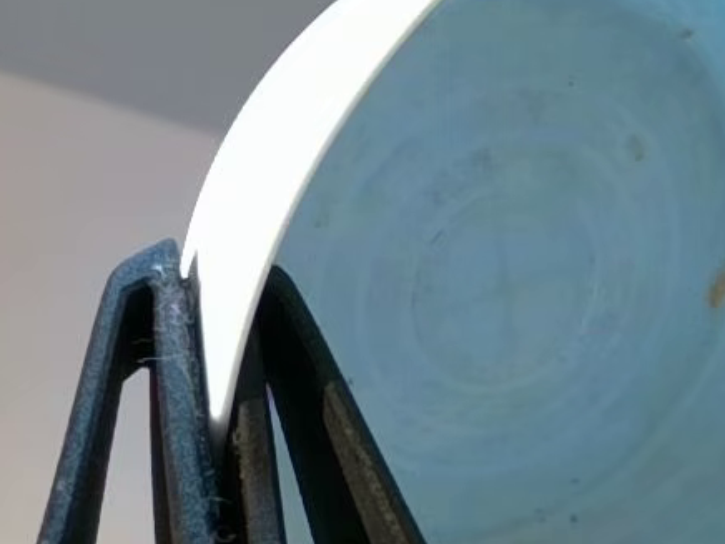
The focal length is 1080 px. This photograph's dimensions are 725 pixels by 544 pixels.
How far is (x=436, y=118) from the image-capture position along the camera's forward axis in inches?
6.29

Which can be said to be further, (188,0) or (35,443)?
(188,0)

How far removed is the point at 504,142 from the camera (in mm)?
165

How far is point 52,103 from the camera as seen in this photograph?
0.655 feet

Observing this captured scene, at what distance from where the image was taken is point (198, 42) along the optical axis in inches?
9.09

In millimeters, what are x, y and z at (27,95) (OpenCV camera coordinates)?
(-63, -33, 197)

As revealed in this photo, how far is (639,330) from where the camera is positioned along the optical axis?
0.603 ft

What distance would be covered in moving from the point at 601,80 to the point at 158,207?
8.1 cm

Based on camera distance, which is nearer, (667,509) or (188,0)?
(667,509)

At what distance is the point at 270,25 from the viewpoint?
0.25 meters

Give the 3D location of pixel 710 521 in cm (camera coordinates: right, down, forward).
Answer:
(5.3, 4.0, 18.7)

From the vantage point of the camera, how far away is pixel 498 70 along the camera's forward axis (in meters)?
0.16

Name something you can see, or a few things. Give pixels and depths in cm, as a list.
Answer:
- dish (636, 286): 18.1 cm

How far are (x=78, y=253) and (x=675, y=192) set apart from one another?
9.5cm

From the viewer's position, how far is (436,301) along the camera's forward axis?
16.9cm

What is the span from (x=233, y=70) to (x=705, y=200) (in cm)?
10.0
